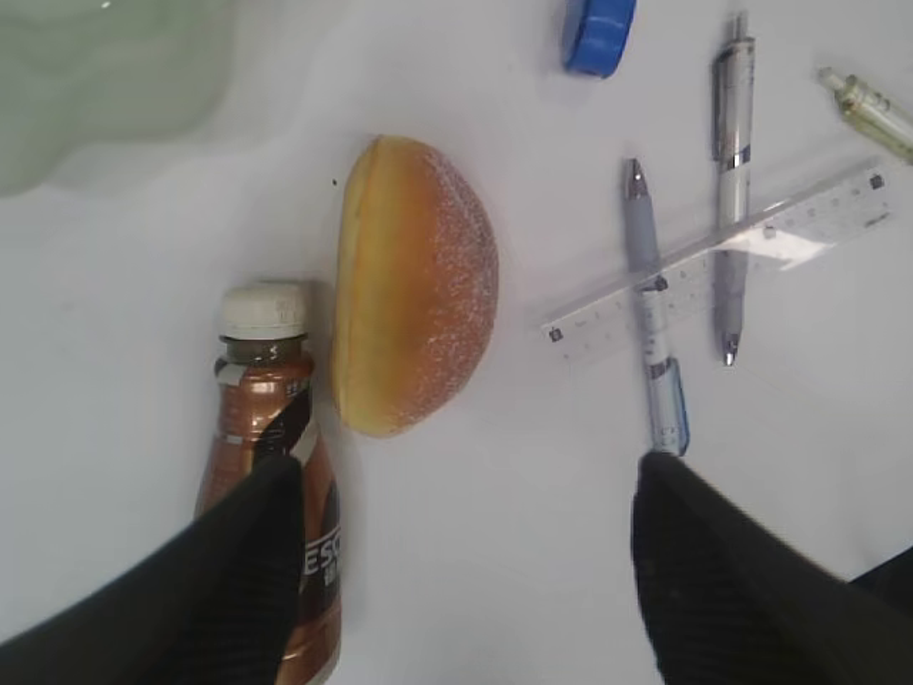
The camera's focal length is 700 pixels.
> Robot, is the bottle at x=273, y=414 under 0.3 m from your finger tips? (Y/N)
Y
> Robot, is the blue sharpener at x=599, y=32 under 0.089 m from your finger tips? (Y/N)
N
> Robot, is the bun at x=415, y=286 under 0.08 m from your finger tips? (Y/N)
N
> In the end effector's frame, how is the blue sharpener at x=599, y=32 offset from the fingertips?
right: 0.049 m, then up: 0.079 m, then forward: 0.181 m
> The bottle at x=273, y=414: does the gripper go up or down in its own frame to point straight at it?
down
